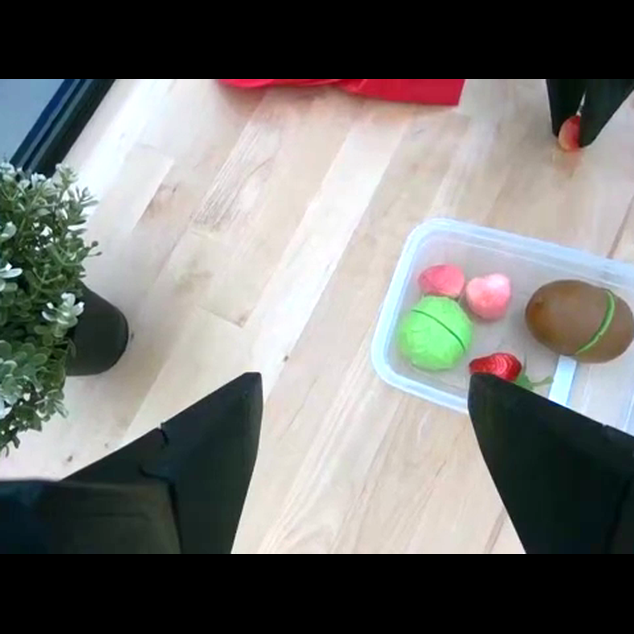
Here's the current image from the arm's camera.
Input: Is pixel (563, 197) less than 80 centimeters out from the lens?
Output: yes
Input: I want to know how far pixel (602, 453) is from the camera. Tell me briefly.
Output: Roughly 6.2 centimeters from the viewpoint.
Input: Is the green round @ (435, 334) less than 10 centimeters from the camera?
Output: no
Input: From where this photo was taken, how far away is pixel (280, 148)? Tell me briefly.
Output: Depth: 39.0 centimeters.
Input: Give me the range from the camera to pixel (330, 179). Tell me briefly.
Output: I'd say 37.4 centimeters.
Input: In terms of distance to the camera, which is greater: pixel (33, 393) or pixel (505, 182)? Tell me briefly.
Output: I'd go with pixel (505, 182).
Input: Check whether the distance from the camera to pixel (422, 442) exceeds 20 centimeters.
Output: yes
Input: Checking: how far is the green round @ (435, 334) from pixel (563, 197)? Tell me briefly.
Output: The distance is about 16.6 centimeters.
